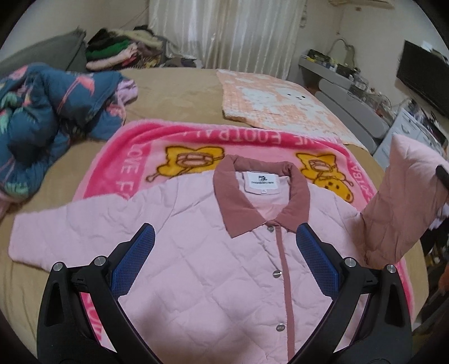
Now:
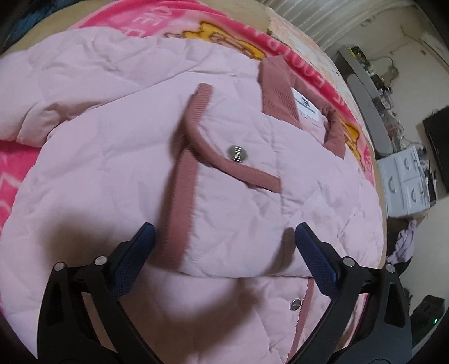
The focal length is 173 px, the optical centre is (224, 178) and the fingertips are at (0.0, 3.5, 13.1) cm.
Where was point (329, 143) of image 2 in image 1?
[291, 202]
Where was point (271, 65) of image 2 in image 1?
[218, 175]
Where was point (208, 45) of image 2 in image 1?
[174, 186]
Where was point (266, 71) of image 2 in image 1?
[216, 183]
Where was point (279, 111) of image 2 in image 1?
[234, 212]
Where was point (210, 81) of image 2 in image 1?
[185, 219]
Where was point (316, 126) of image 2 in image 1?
[277, 194]
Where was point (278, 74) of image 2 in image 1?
[225, 180]
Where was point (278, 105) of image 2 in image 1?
[232, 208]
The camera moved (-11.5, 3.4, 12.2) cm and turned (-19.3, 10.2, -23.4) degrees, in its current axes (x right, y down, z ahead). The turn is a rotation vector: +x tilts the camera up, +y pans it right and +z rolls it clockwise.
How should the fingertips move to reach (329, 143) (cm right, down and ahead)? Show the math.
Same point in image 1: (291, 202)
Lens distortion: too large to triangulate
Depth by eye: about 25.9 cm
Right of the camera: about 18.5 cm
Down from the camera: about -6.2 cm
From the fingertips = (right, down, depth) - fingertips = (18.5, -6.2, 25.9) - (0.0, 3.5, 13.1) = (18.5, -9.7, 12.8) cm
If I closed now, would that point be between the fingertips? no
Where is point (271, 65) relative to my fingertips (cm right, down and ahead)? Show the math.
Same point in image 1: (218, 175)
Lens distortion: too large to triangulate
Depth by eye: about 21.8 cm
Right of the camera: about 7.2 cm
Down from the camera: about -17.4 cm
From the fingertips = (right, down, depth) - fingertips = (7.2, -17.4, 21.8) - (0.0, 3.5, 13.1) = (7.2, -20.9, 8.7) cm
If I closed now, would that point be between the fingertips? no
